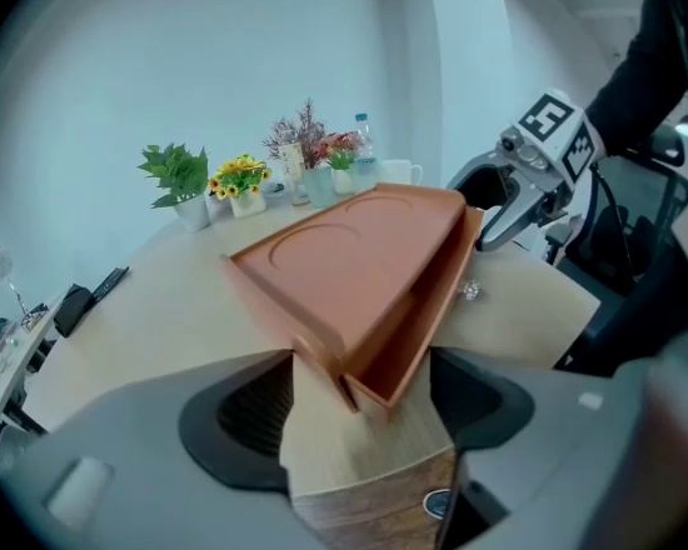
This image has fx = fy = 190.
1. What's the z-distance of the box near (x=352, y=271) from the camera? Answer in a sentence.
The distance from the camera to the box near (x=352, y=271) is 11.6cm.
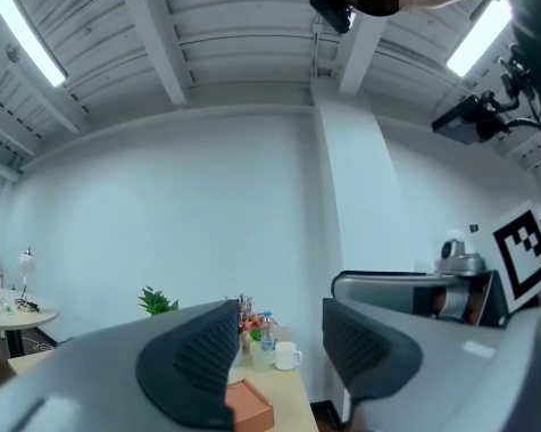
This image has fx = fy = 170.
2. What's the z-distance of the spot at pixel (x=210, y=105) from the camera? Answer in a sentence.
The distance from the camera to the spot at pixel (x=210, y=105) is 158.2cm.
